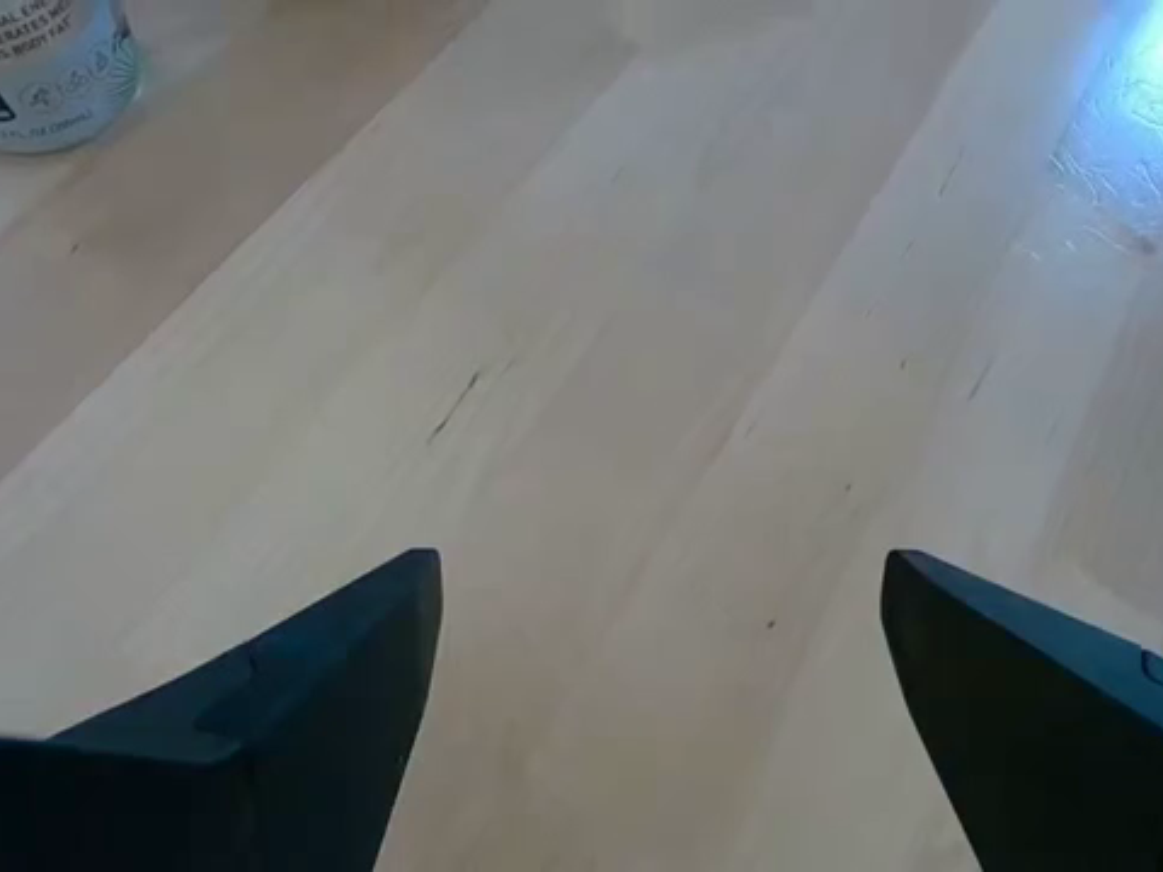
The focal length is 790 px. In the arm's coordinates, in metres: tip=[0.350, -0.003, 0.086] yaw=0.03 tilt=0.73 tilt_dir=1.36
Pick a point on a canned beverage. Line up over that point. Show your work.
Canned beverage: at (15, 69)
Where the gripper would land: (548, 650)
Gap right in the image ≈ -0.135 m
Gap up in the image ≈ 0.126 m
Image right, in the arm's axes = (cos(yaw), sin(yaw)) = (cos(0.03), sin(0.03)) = (1.000, 0.030)
Image up, in the arm's axes = (-sin(yaw), cos(yaw)) = (-0.030, 1.000)
Move = gap right * image right + gap up * image up = -0.135 * (1.000, 0.030) + 0.126 * (-0.030, 1.000) = (-0.139, 0.122) m
Goal = tip + move = (0.350, -0.003) + (-0.139, 0.122) = (0.211, 0.119) m
Length of the move = sqrt((-0.139)^2 + 0.122^2) = 0.185 m
Lined up already (within 0.02 m)? 0.185 >= 0.02, so no
